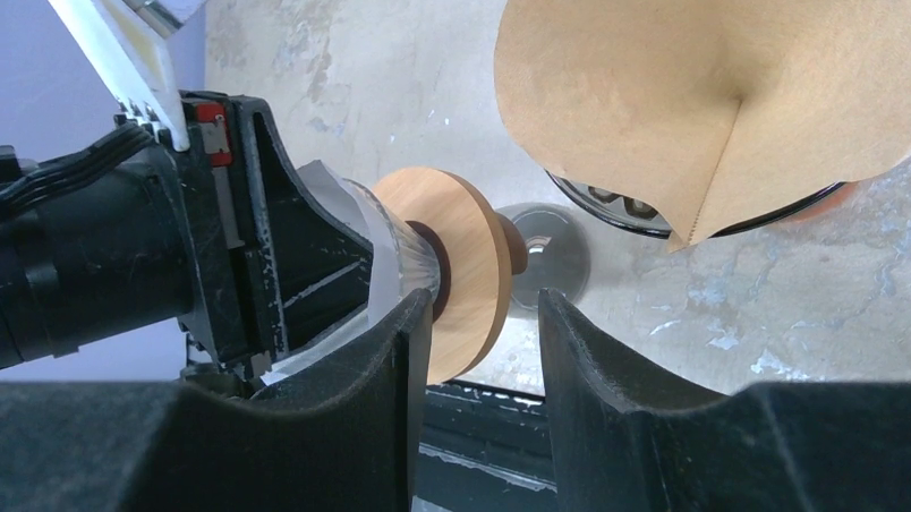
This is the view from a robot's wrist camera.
> How far should you strafe to line up with the brown filter near (715, 90)? Use centimetres.
right: 8.7
> Distance of the brown filter near (715, 90) from the lens? Use centimetres.
18.5
